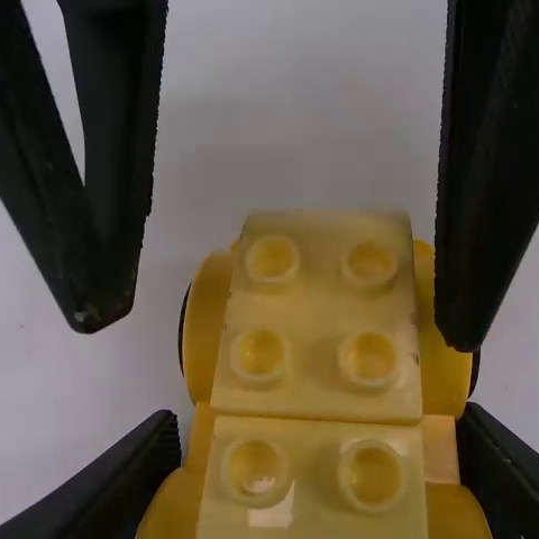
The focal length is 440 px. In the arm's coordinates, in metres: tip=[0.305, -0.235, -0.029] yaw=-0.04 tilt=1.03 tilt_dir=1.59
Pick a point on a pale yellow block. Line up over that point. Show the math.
Pale yellow block: pixel (284, 477)
Where the gripper would land: (315, 432)
Gap right in the picture ~ -0.001 m
Gap up in the picture ~ -0.013 m
Picture right, in the arm's axes = (cos(yaw), sin(yaw)) = (cos(-0.04), sin(-0.04)) = (0.999, -0.040)
Picture up, in the arm's axes = (-sin(yaw), cos(yaw)) = (0.040, 0.999)
Move = gap right * picture right + gap up * picture up = -0.001 * (0.999, -0.040) + (-0.013) * (0.040, 0.999) = (-0.002, -0.013) m
New position = tip + move = (0.305, -0.235) + (-0.002, -0.013) = (0.303, -0.248) m
Length of the move = sqrt((-0.002)**2 + (-0.013)**2) = 0.013 m
Lined up to begin with (within 0.02 m)? 0.013 < 0.02, so yes
